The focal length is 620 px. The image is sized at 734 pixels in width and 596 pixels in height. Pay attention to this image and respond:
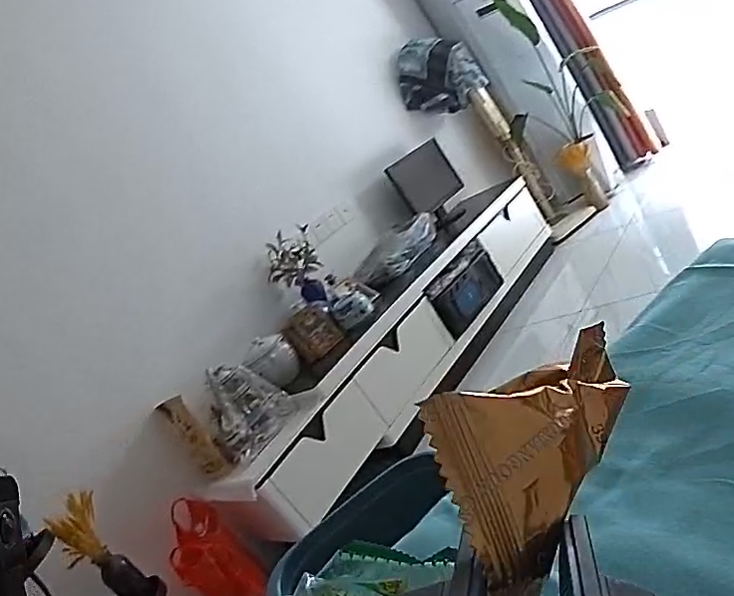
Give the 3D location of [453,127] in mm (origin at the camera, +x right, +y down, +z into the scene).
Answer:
(429, -929, 3216)

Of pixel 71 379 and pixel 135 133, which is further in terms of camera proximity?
pixel 135 133

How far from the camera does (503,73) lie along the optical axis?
124.27 inches

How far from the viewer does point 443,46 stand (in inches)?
119.87

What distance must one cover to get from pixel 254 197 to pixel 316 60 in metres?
0.842

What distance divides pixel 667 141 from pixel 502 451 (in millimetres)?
3912

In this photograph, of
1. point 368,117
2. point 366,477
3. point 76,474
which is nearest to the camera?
point 76,474

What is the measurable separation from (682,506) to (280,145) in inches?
95.25

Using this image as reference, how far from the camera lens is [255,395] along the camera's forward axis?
1.914 metres

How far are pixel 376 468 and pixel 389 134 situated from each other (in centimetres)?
164.1

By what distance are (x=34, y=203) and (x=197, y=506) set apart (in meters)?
1.106

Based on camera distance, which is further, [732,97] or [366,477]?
[732,97]

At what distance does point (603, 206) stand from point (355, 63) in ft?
4.936

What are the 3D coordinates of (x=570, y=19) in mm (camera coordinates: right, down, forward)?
(1084, -1677, 3207)

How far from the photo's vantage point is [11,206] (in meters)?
1.756

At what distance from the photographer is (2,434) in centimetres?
155.1

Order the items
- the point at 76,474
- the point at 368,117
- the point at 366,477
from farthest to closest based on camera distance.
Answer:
the point at 368,117
the point at 366,477
the point at 76,474

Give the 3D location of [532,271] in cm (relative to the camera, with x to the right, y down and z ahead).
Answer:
(75.7, -12.9, 277.5)

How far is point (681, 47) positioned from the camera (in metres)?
3.087

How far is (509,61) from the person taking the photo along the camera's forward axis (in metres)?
3.134

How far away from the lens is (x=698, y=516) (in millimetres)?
209

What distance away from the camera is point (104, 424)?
1746 mm
